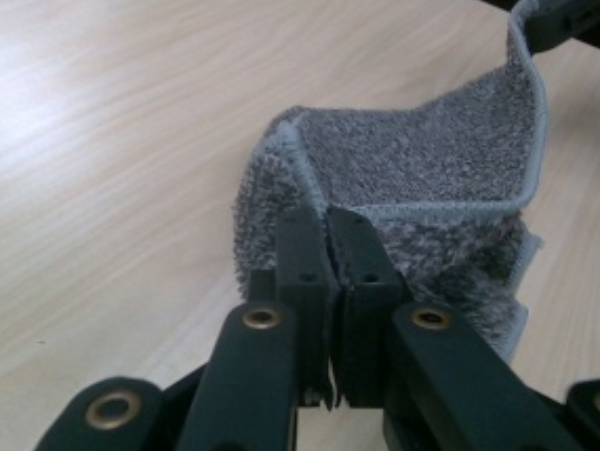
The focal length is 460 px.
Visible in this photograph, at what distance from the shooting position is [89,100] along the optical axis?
0.905 feet

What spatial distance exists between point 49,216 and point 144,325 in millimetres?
79

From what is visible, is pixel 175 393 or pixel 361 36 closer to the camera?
pixel 175 393

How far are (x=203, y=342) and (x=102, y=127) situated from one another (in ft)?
0.496

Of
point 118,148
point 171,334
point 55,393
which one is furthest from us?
point 118,148

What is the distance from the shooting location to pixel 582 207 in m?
0.289

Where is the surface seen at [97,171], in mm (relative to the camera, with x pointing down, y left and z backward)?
(-29, 109, -238)

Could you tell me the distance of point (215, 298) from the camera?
201 millimetres

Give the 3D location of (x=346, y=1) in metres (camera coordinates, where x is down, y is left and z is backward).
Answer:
(-0.216, -0.044, -0.435)

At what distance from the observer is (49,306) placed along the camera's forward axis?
0.606 ft

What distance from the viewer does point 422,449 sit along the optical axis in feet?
0.221

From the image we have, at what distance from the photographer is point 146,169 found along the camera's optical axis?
246 mm

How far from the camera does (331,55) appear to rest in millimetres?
359

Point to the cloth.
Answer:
(417, 175)

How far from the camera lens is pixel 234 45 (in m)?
0.347

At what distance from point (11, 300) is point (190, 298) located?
7.4 centimetres

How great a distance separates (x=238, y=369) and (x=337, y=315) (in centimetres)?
2.7

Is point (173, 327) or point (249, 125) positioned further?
point (249, 125)
